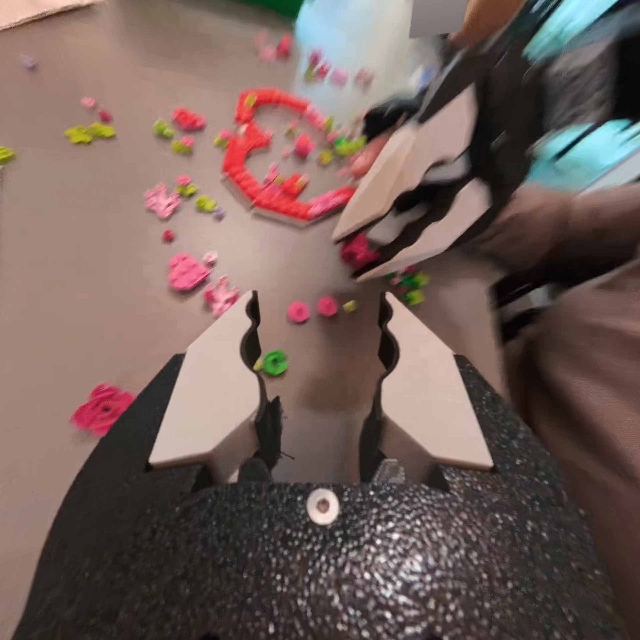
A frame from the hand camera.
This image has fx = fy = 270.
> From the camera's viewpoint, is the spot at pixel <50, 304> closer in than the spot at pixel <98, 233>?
Yes.
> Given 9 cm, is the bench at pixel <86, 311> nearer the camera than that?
No.
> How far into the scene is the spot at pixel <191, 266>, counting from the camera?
17.9 cm.
